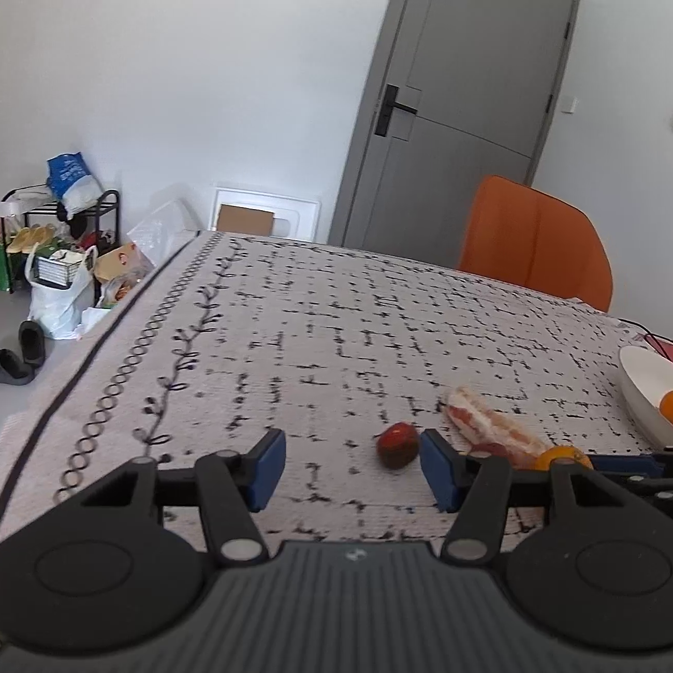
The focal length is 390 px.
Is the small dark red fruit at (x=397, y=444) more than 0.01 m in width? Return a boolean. True
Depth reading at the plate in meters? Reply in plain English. The plate lies at roughly 0.365 m from the camera.
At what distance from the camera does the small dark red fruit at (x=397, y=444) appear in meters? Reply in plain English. The small dark red fruit at (x=397, y=444) is at a depth of 0.198 m.
